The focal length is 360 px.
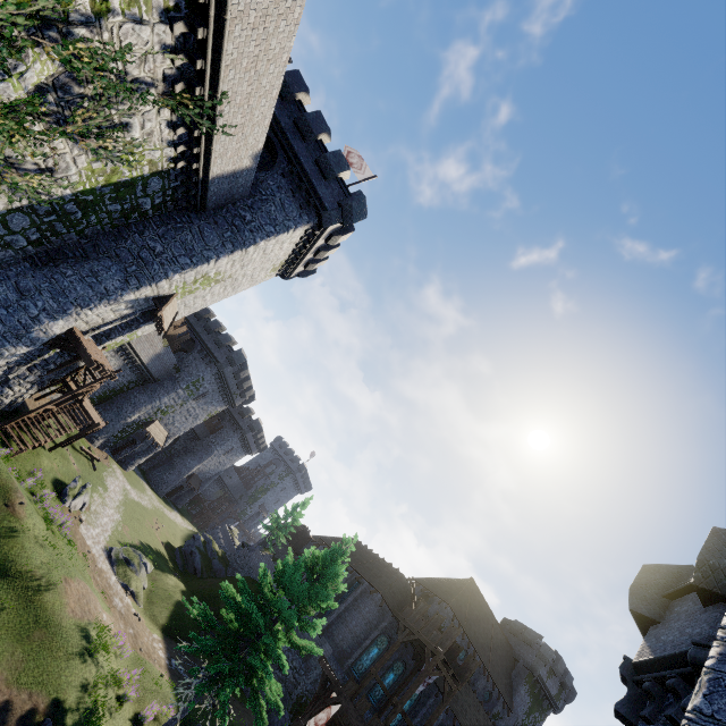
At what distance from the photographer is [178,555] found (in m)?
40.4

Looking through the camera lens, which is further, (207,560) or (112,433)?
(207,560)

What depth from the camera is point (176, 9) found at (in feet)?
30.9

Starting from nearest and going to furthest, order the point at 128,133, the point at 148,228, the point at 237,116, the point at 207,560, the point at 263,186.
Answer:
1. the point at 128,133
2. the point at 237,116
3. the point at 148,228
4. the point at 263,186
5. the point at 207,560

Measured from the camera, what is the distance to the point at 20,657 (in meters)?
11.9

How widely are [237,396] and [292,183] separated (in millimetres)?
33117

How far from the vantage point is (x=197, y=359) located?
41.9 meters

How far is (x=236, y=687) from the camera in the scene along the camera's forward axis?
48.7 ft

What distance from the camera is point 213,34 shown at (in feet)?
33.4

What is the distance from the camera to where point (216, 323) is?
4372cm

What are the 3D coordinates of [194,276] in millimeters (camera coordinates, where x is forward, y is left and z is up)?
(19703, 9143, 4710)

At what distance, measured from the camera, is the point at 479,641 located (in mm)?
40688

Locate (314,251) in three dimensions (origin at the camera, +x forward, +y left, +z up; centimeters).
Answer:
(2692, 358, 829)

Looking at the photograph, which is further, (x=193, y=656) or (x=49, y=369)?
(x=193, y=656)

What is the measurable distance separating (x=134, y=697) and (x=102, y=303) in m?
17.0

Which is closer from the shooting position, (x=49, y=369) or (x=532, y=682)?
(x=49, y=369)

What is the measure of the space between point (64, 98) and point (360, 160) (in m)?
19.6

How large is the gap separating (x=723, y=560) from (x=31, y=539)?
77.2 ft

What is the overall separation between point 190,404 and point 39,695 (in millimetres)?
33905

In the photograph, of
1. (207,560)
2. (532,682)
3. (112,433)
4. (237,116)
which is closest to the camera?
(237,116)

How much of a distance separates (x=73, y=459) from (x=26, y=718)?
72.4 ft

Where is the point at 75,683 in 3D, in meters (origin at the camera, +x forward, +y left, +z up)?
(12.77, 10.11, -11.27)

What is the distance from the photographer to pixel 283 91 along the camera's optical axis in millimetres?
21125
